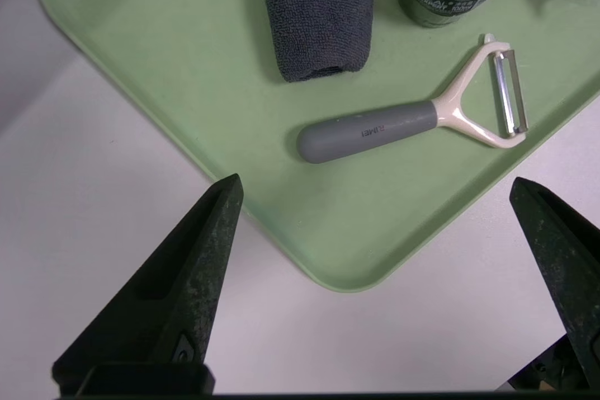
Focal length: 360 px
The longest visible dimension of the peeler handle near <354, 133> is 8.5 cm.
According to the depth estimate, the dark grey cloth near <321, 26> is 18.1 cm from the camera.
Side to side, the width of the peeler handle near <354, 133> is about 2.1 cm.
